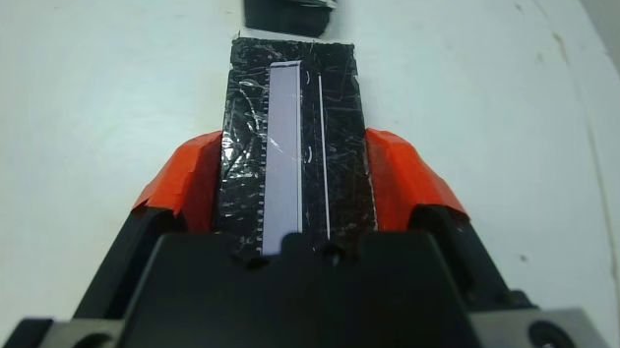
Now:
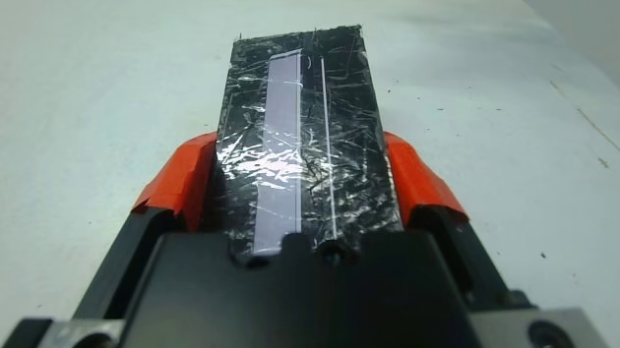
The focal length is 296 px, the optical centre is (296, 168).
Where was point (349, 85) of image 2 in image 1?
moved
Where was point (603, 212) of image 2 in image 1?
[505, 31]
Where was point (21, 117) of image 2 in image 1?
out of view
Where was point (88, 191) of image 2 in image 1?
out of view
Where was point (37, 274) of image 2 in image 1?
[134, 27]
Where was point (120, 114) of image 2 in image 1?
out of view
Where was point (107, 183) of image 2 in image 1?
out of view
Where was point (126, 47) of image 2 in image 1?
out of view
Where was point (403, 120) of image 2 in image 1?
out of view
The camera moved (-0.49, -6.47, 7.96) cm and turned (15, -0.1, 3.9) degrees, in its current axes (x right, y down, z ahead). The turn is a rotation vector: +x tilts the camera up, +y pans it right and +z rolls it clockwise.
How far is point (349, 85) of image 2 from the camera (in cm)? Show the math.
Match in image 1: it moved, so can't triangulate
Depth ≈ 12.1 cm
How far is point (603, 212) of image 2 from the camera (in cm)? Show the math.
Match in image 1: (505, 31)
Lens distortion: too large to triangulate
Depth ≈ 12.6 cm
